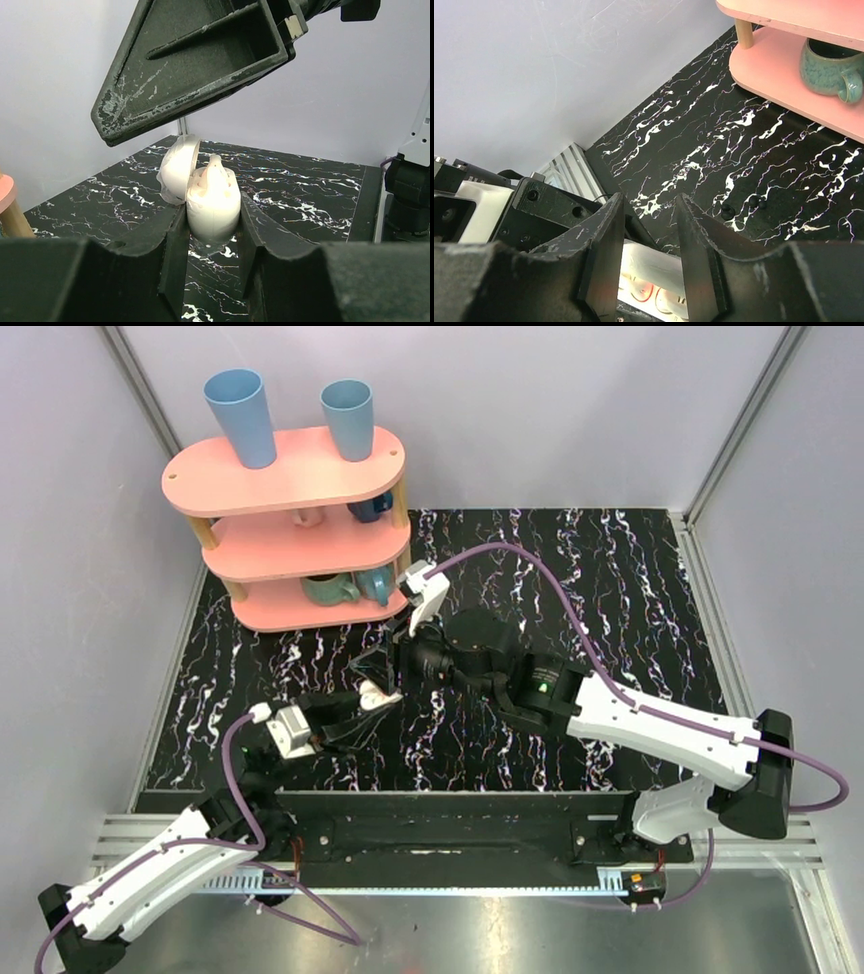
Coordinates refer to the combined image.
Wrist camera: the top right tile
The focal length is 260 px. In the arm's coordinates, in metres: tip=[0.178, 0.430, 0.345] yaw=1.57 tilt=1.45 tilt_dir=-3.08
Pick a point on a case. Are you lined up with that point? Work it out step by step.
Case: at (659, 271)
Spot straight below the gripper: (743, 280)
Offset right in the picture ≈ -0.006 m
Offset up in the picture ≈ -0.035 m, after correcting for the viewing angle (in raw pixels, the point is above the landing spot)
Picture right, in the arm's axes = (cos(yaw), sin(yaw)) = (cos(1.57), sin(1.57)) = (0.001, 1.000)
Picture up, in the arm's axes = (-sin(yaw), cos(yaw)) = (-1.000, 0.001)
Move = offset right · picture right + offset up · picture up = -0.006 · (0.001, 1.000) + (-0.035) · (-1.000, 0.001) = (0.035, -0.006) m
Target = tip + move = (0.178, 0.430) + (0.035, -0.006) = (0.213, 0.424) m
Length of the move = √(0.035² + (-0.006)²) = 0.036 m
Lined up (within 0.02 m)? 0.036 ≥ 0.02, so no
